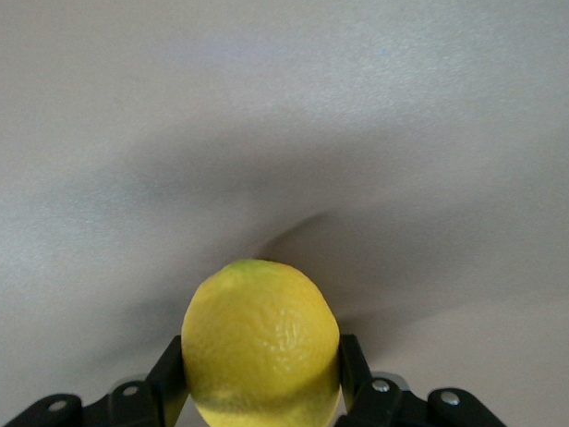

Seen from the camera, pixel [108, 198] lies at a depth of 0.176 m.
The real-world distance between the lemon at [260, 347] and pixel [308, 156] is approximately 0.085 m.
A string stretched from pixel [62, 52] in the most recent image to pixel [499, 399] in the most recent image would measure 0.273 m.
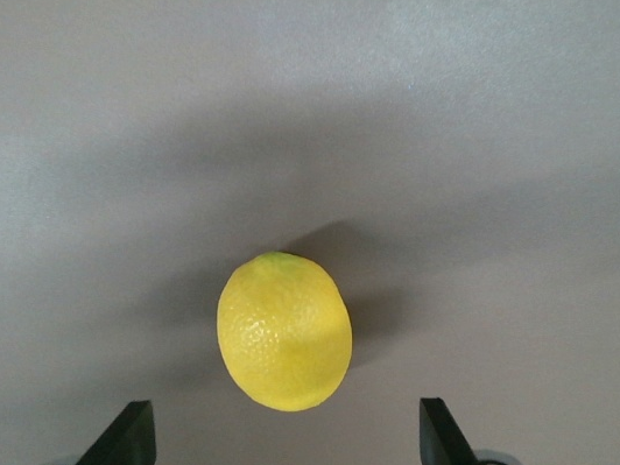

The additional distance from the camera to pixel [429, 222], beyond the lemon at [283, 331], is 0.038 m.
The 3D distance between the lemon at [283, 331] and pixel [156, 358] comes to 0.117 m.
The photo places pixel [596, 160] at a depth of 0.222 m.
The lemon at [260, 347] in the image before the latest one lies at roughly 0.123 m from the camera.
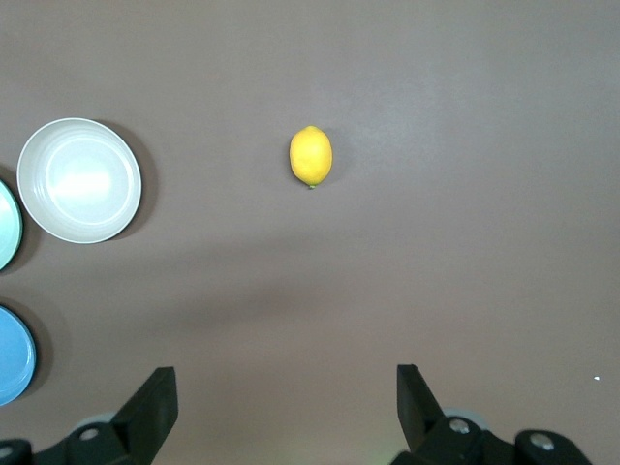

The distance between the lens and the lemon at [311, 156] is 0.548 m.
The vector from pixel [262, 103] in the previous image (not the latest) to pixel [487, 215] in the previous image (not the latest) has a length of 0.130 m.
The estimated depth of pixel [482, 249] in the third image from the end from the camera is 0.165 m.
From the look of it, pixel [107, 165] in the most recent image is 0.603 m from the camera.
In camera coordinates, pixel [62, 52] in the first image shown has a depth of 0.163 m.
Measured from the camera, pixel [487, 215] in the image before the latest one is 0.235 m away.
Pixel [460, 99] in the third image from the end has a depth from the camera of 0.152 m.
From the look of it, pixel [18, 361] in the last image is 0.646 m from the camera.
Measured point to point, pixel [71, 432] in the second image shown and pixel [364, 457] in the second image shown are 0.195 m apart.
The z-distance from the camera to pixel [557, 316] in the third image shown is 0.634 m.
